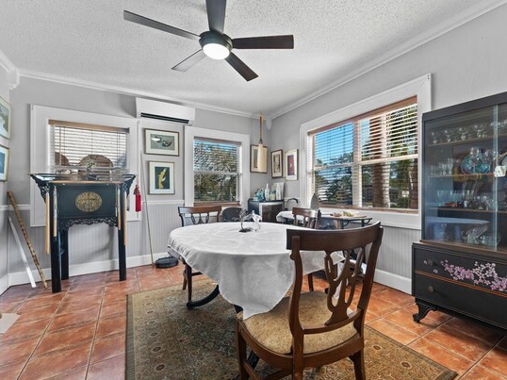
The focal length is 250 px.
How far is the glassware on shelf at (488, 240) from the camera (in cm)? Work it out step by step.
Edge pixels: (479, 239), (500, 239)
True size ≈ 16.7 cm
Apparent size = 500 − 479 = 21 px
Distance = focal length × true size / apparent size = 250 × 16.7 / 21 = 198.8 cm
